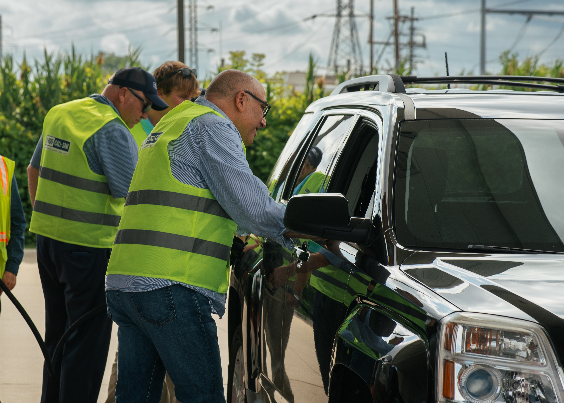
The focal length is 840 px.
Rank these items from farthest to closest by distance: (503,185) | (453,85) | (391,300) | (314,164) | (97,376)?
(453,85), (97,376), (314,164), (503,185), (391,300)

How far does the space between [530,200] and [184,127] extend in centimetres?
143

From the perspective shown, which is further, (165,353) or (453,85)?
(453,85)

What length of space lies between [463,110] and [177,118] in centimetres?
121

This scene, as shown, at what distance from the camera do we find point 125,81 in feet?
16.3

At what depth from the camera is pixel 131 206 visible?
11.7 feet

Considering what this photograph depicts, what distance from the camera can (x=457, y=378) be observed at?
7.68 ft

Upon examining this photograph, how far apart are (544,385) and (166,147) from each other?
6.13ft

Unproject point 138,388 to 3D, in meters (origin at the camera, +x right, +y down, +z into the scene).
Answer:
(-0.63, 0.83, 3.73)

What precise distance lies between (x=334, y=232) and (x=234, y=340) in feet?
6.80

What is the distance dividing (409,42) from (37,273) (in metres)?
67.6

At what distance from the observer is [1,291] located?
5.79m

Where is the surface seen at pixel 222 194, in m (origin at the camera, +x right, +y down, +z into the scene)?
(-0.24, -0.03, 3.45)

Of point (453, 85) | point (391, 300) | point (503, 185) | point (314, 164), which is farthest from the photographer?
point (453, 85)

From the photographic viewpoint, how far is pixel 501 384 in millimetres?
2301

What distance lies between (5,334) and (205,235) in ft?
17.6

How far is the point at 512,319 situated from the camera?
7.67ft

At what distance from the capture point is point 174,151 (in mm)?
3500

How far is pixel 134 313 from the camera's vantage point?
139 inches

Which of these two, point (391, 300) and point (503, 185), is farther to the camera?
point (503, 185)

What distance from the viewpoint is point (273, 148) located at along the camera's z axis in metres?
14.3

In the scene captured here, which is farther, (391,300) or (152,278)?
(152,278)

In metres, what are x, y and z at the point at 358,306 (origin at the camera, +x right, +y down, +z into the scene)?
(0.26, 0.36, 2.94)
